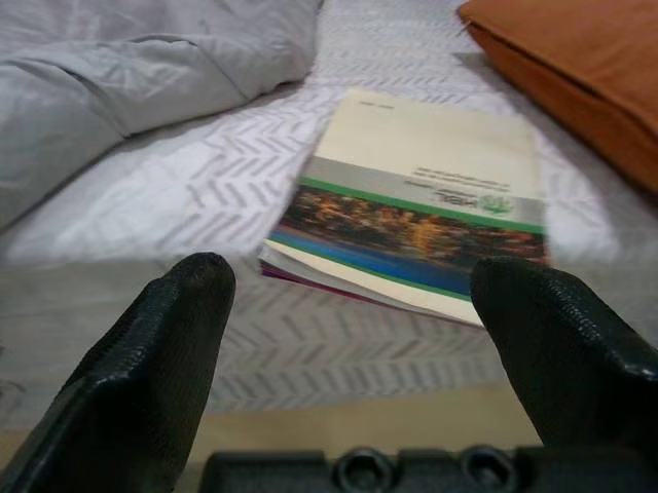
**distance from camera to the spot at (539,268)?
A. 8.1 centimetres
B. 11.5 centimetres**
A

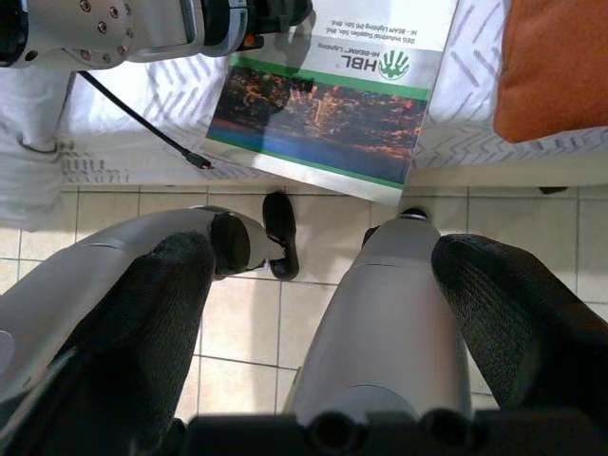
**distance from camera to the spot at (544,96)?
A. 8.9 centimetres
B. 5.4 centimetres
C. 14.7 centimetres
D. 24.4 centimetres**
D

